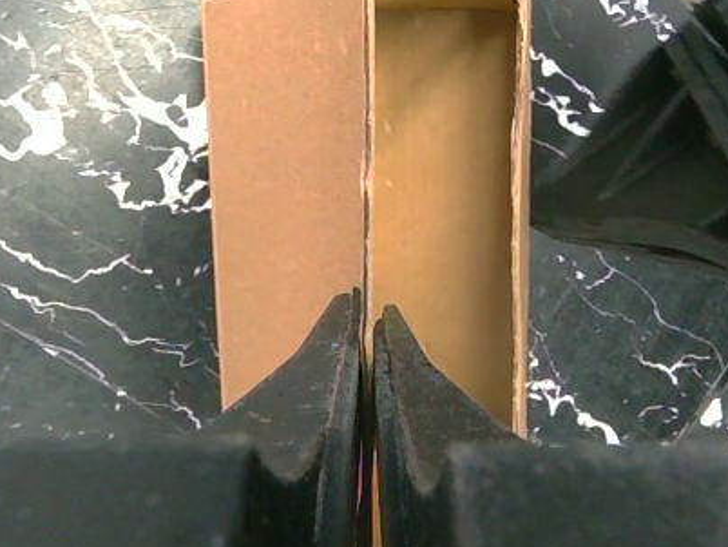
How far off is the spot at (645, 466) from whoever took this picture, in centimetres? 3.3cm.
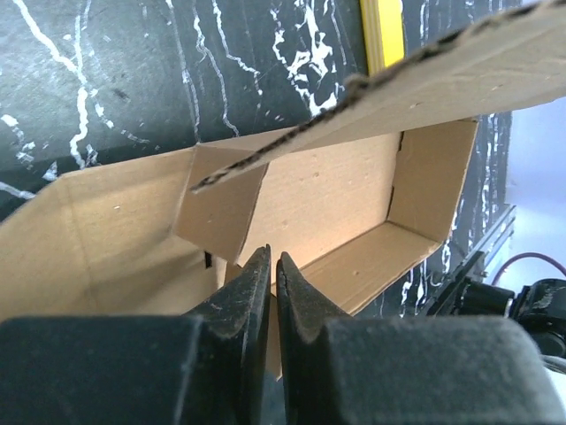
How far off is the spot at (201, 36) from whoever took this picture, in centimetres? 15.4cm.
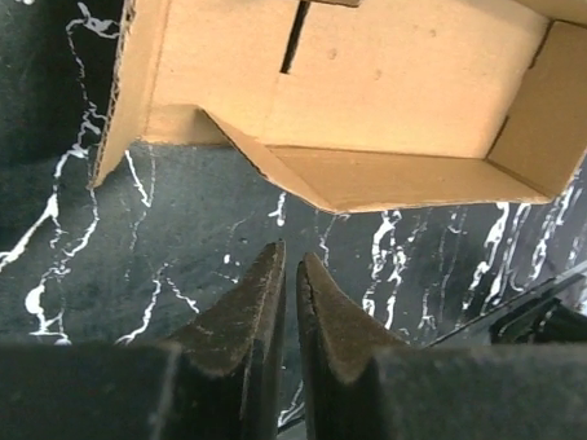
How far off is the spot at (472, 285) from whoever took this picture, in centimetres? 38.9cm.
